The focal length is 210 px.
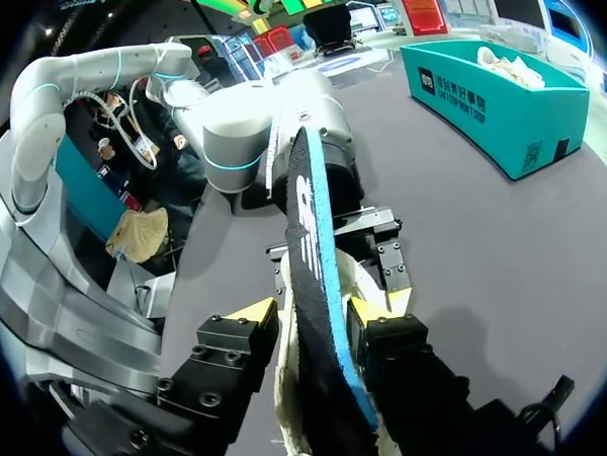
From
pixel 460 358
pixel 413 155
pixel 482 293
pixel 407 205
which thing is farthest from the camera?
pixel 413 155

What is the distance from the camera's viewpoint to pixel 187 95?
33.5cm

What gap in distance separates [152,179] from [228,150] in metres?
1.080

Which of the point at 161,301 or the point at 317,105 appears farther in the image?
the point at 161,301

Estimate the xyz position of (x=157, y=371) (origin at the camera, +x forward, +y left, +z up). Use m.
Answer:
(0.432, 0.455, -0.444)

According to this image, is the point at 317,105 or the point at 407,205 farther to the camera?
the point at 407,205

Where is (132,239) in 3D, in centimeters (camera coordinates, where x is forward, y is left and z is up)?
(157.6, 165.4, -12.6)

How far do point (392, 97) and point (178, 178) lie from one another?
47.81 inches

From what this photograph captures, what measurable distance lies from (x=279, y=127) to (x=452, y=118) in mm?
321

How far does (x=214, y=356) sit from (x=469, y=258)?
23.9 cm

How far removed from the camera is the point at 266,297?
0.266 metres

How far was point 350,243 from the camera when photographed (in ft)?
0.670

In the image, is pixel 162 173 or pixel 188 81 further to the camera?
pixel 162 173

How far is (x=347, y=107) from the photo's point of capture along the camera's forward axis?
20.14 inches

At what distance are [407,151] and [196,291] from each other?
433mm

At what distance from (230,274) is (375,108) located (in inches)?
19.03

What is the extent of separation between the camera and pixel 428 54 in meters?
0.242

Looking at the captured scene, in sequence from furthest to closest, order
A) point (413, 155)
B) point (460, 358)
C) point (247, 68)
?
point (247, 68), point (413, 155), point (460, 358)

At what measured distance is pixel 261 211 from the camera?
38.1cm

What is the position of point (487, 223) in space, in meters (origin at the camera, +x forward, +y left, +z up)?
(0.185, -0.217, 0.003)

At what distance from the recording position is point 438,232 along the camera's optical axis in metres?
0.213

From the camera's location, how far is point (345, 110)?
0.503 meters

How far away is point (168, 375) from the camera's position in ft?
0.793
